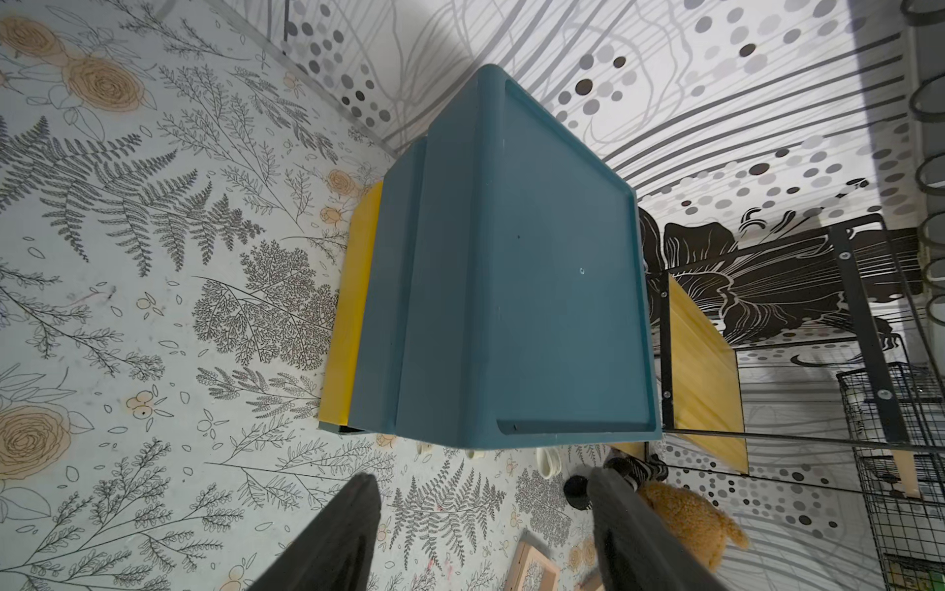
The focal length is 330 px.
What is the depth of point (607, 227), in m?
0.265
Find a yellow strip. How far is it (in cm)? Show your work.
Position in the image: (356, 272)
Opposite edges: (332, 423), (366, 195)
Size in the image = sqrt((366 - 332)^2 + (423 - 195)^2) = 231 px
True size: about 19.6 cm
Distance from the camera = focal length * true size / size in the image = 330 * 19.6 / 231 = 28.0 cm
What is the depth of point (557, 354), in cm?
19.6
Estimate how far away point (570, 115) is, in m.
0.365
